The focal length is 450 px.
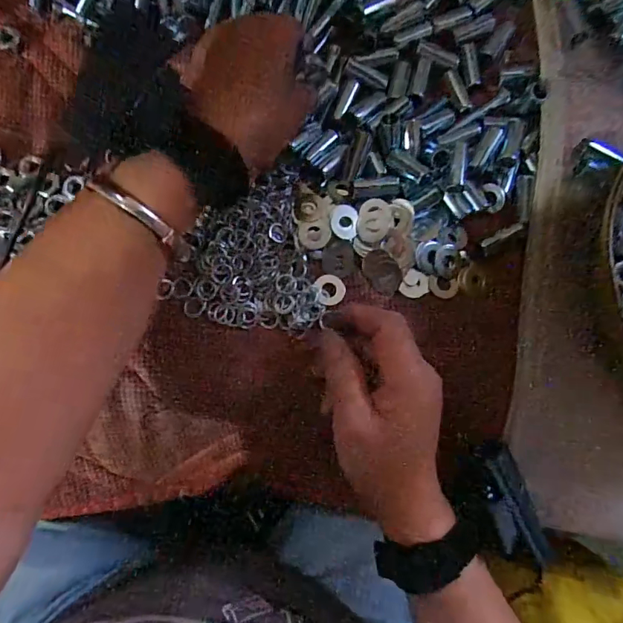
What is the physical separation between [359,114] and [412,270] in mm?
116

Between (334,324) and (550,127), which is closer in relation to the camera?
(334,324)

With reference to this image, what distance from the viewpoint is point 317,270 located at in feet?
1.014

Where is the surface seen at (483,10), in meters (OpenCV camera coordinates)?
(0.129, -0.225, 0.338)

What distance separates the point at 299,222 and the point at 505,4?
232 millimetres

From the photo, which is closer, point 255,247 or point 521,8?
point 255,247

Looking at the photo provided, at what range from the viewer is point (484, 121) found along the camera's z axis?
32.6 cm

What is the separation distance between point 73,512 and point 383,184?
0.339 m

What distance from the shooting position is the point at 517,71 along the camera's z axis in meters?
0.330

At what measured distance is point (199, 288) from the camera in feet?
0.974

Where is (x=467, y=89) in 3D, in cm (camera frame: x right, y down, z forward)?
(11.5, -16.3, 33.2)

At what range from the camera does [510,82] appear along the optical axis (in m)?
0.329

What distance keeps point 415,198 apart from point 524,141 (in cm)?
9.1

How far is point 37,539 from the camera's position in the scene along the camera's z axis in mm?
351

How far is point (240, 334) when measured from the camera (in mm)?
301

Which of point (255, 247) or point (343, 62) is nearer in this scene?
point (255, 247)

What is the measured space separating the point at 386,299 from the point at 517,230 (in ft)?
0.340

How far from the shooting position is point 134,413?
299 millimetres

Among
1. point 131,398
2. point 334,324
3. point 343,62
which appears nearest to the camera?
point 334,324

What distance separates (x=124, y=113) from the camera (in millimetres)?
318

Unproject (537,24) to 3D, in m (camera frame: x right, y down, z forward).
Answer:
(0.167, -0.213, 0.335)

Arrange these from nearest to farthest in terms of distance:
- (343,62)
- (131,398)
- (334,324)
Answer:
(334,324) → (131,398) → (343,62)

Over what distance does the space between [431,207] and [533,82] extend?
121 mm
